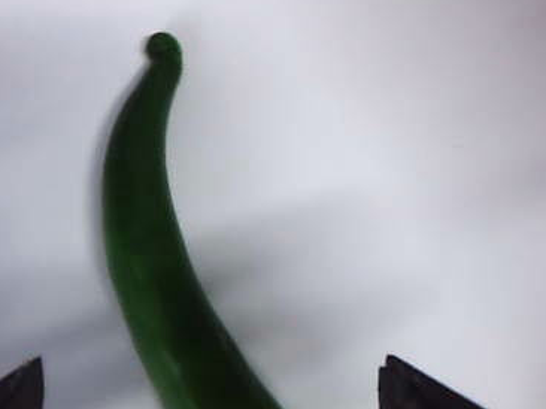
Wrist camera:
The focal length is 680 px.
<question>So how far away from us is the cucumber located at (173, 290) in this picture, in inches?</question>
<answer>I'd say 7.0 inches.</answer>
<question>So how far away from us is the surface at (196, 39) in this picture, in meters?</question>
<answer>Estimated at 0.227 meters.</answer>
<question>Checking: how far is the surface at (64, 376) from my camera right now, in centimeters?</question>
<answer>That's 19.0 centimeters.</answer>
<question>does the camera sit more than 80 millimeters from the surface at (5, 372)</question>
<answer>yes</answer>
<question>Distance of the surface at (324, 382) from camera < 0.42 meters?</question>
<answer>yes</answer>
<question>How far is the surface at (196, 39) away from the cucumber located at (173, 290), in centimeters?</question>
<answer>9.2 centimeters</answer>
